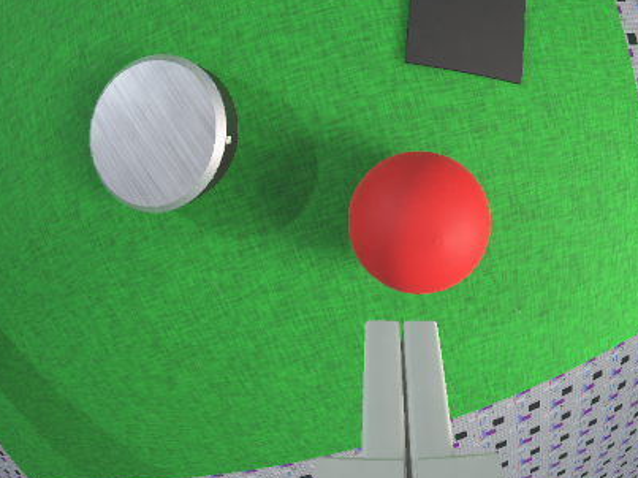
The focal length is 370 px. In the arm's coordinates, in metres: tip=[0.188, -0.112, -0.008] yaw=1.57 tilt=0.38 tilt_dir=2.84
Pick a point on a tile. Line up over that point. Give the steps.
Tile: at (466, 19)
Spot straight below the gripper: (377, 276)
Error right in the picture ≈ 0.058 m
Error up in the picture ≈ 0.141 m
Picture right, in the arm's axes = (cos(yaw), sin(yaw)) = (cos(1.57), sin(1.57)) = (0.001, 1.000)
Picture up, in the arm's axes = (-sin(yaw), cos(yaw)) = (-1.000, 0.001)
Move = error right · picture right + error up · picture up = 0.058 · (0.001, 1.000) + 0.141 · (-1.000, 0.001) = (-0.141, 0.058) m
Target = tip + move = (0.188, -0.112) + (-0.141, 0.058) = (0.047, -0.054) m
Distance to move = √((-0.141)² + 0.058²) = 0.152 m
Lined up to begin with (within 0.02 m)? 0.152 ≥ 0.02, so no
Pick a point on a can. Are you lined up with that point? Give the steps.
Can: at (162, 133)
Spot straight below the gripper: (377, 276)
Error right in the picture ≈ -0.108 m
Error up in the picture ≈ 0.072 m
Picture right, in the arm's axes = (cos(yaw), sin(yaw)) = (cos(1.57), sin(1.57)) = (0.001, 1.000)
Picture up, in the arm's axes = (-sin(yaw), cos(yaw)) = (-1.000, 0.001)
Move = error right · picture right + error up · picture up = -0.108 · (0.001, 1.000) + 0.072 · (-1.000, 0.001) = (-0.072, -0.108) m
Target = tip + move = (0.188, -0.112) + (-0.072, -0.108) = (0.116, -0.220) m
Distance to move = √((-0.072)² + (-0.108)²) = 0.130 m
Lined up (within 0.02 m)? 0.130 ≥ 0.02, so no
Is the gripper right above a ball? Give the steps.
Ball: at (418, 222)
Spot straight below the gripper: (377, 276)
Error right in the picture ≈ 0.014 m
Error up in the picture ≈ 0.030 m
Picture right, in the arm's axes = (cos(yaw), sin(yaw)) = (cos(1.57), sin(1.57)) = (0.001, 1.000)
Picture up, in the arm's axes = (-sin(yaw), cos(yaw)) = (-1.000, 0.001)
Move = error right · picture right + error up · picture up = 0.014 · (0.001, 1.000) + 0.030 · (-1.000, 0.001) = (-0.030, 0.014) m
Target = tip + move = (0.188, -0.112) + (-0.030, 0.014) = (0.158, -0.098) m
Distance to move = √((-0.030)² + 0.014²) = 0.033 m
Lined up (within 0.02 m)? 0.033 ≥ 0.02, so no
